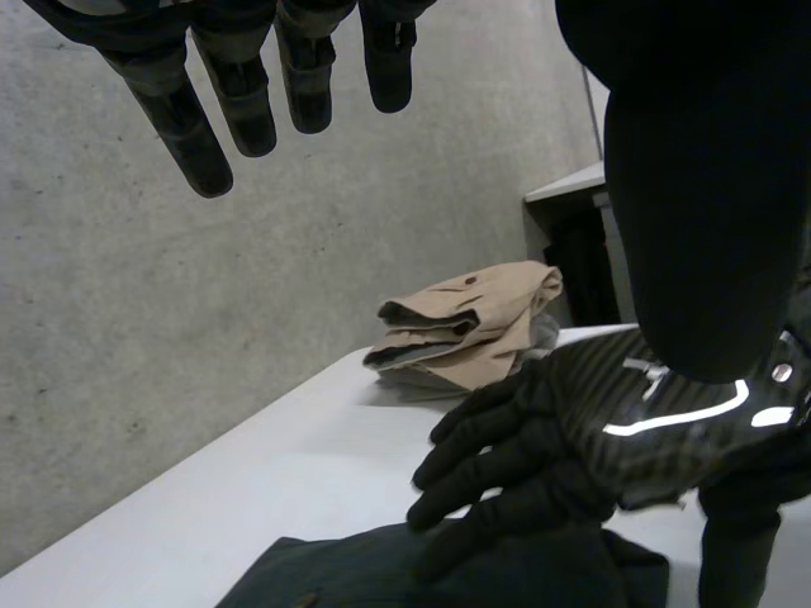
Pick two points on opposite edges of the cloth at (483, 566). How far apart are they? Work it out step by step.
Actual span ~ 30.9 cm
Endpoints: (252, 566), (667, 566)
Span in pixels = 667 - 252 = 415 px
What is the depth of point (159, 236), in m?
0.704
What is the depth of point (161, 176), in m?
0.716
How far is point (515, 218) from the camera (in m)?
1.660
